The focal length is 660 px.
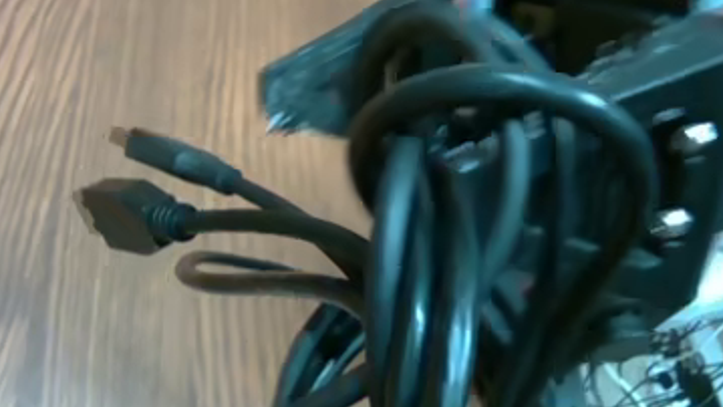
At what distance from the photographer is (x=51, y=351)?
0.391 meters

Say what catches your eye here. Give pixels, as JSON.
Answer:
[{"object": "cords", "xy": [468, 262]}]

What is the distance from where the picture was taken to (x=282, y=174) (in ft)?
1.683

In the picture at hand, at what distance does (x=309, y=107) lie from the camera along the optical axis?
21.1 centimetres

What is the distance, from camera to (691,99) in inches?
5.27

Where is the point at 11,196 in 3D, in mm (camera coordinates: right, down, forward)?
(-219, -3, 437)

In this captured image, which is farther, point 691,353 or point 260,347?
point 691,353

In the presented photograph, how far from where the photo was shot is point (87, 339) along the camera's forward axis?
40.0cm

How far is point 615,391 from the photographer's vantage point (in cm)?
151.6

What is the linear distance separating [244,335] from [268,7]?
320 mm

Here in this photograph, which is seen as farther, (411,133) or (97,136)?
(97,136)

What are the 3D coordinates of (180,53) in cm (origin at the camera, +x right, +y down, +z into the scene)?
(-14.3, -11.9, 54.9)

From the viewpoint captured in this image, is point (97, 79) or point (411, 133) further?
point (97, 79)

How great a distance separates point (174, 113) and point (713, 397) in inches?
61.16

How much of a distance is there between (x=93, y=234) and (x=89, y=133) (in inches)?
3.21

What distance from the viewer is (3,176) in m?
0.443

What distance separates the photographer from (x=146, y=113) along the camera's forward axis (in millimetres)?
506
